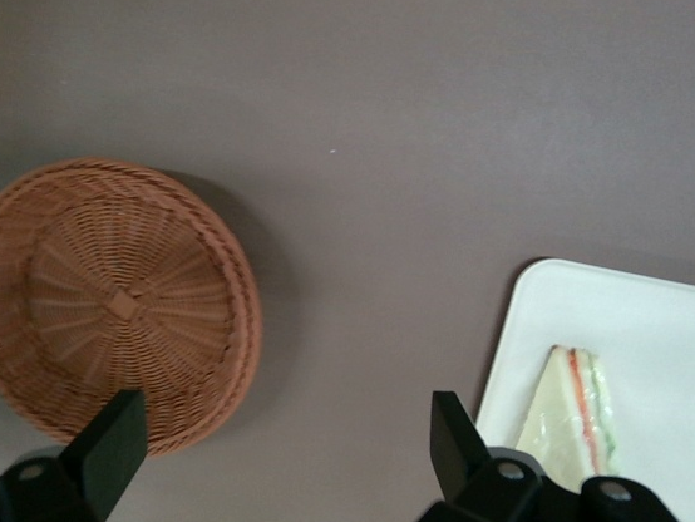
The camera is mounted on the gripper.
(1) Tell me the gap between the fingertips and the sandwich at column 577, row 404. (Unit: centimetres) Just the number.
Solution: 39.4
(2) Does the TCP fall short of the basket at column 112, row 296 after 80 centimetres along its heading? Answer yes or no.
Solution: No
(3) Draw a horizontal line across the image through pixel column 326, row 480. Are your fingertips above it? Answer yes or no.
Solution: Yes
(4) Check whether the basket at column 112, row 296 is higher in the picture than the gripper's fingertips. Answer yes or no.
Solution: Yes
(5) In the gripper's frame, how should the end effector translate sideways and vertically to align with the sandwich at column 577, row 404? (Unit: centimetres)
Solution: right 24.8 and down 14.8
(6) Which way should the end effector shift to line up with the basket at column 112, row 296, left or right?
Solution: left
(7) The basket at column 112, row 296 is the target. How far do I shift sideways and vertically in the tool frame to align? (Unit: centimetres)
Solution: left 20.3 and down 5.7
